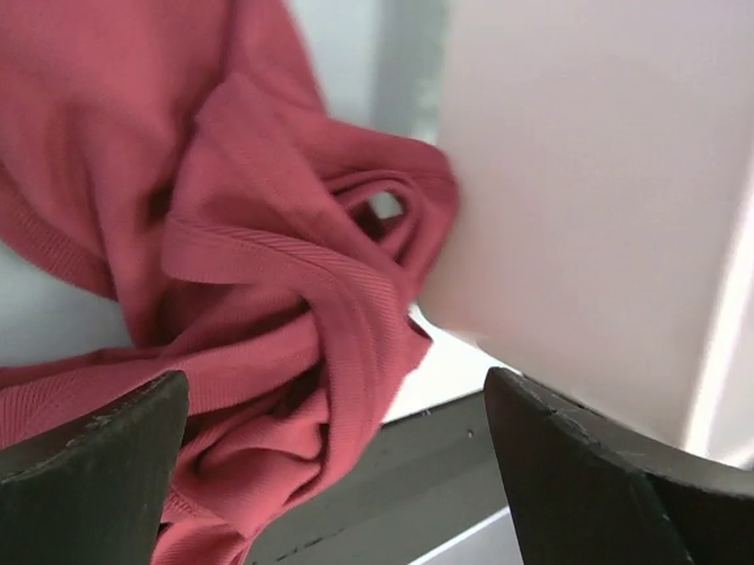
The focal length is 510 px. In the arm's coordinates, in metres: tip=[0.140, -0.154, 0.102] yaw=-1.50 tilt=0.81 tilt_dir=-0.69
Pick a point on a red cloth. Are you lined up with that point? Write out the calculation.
Red cloth: pixel (148, 147)
Spot straight below the gripper: (243, 322)
Gap right in the image ≈ -0.026 m
Gap up in the image ≈ 0.065 m
Image right, in the arm's axes = (cos(yaw), sin(yaw)) = (cos(-1.50), sin(-1.50)) = (0.071, -0.997)
Image up, in the arm's axes = (-sin(yaw), cos(yaw)) = (0.997, 0.071)
Move = gap right × image right + gap up × image up = -0.026 × (0.071, -0.997) + 0.065 × (0.997, 0.071) = (0.063, 0.031) m
New position = tip + move = (0.140, -0.154) + (0.063, 0.031) = (0.203, -0.123) m
Length of the move = √(0.063² + 0.031²) = 0.070 m
Lined up (within 0.02 m)? 0.070 ≥ 0.02, so no
